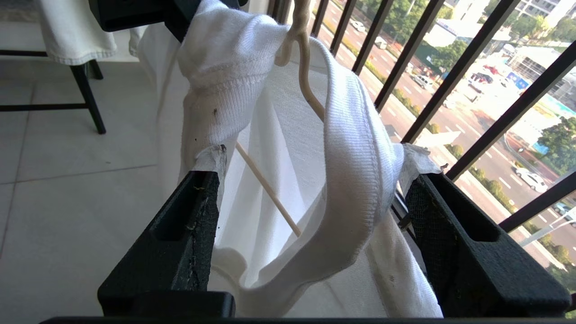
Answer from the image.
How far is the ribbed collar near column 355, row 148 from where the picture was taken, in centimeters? About 8.5 cm
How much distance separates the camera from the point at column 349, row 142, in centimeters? About 8.5 cm
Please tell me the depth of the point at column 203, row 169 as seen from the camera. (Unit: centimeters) About 9.4 cm
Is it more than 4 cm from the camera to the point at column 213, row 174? Yes
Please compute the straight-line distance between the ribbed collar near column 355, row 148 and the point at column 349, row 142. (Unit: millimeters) About 2 mm
